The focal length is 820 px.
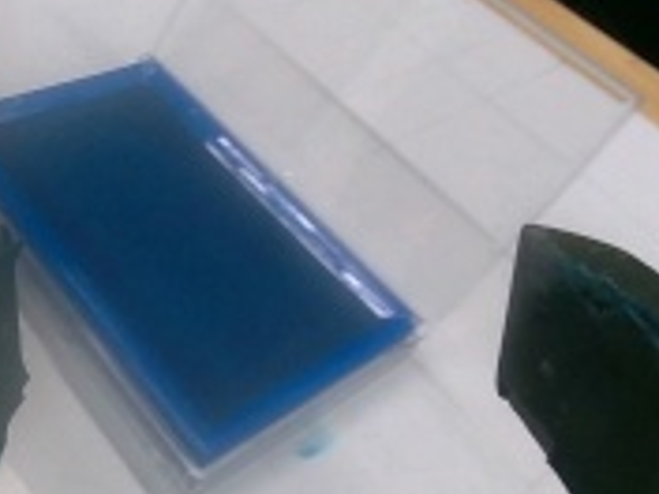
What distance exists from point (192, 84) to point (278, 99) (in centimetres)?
3.6

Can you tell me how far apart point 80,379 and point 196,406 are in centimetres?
3.4

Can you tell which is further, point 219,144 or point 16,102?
point 219,144

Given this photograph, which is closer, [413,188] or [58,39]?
[413,188]

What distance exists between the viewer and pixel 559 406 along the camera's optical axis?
93 mm

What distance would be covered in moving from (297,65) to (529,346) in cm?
19.0

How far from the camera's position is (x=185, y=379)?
201 millimetres

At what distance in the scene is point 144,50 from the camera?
0.316 m

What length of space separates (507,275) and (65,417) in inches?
6.45

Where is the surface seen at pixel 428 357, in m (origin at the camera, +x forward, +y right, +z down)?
(0.257, 0.029, 0.034)

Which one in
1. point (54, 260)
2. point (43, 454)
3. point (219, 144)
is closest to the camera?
point (43, 454)

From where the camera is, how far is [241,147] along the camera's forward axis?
26.8 cm

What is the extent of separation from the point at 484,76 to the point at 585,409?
0.525ft

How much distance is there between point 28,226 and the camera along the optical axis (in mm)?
215

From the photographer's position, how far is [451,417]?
24.4 centimetres

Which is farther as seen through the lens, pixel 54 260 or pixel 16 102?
pixel 16 102

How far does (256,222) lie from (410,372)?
2.53 inches

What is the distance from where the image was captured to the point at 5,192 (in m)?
0.220

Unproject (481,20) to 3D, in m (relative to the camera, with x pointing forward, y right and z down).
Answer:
(0.232, 0.040, -0.062)

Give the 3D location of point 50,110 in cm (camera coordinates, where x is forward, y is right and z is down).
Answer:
(25.0, -8.9, -4.4)

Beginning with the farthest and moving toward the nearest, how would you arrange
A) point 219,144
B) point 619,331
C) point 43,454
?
point 219,144
point 43,454
point 619,331

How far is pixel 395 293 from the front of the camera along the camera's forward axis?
24.6 centimetres

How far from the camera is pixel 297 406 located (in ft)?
0.686
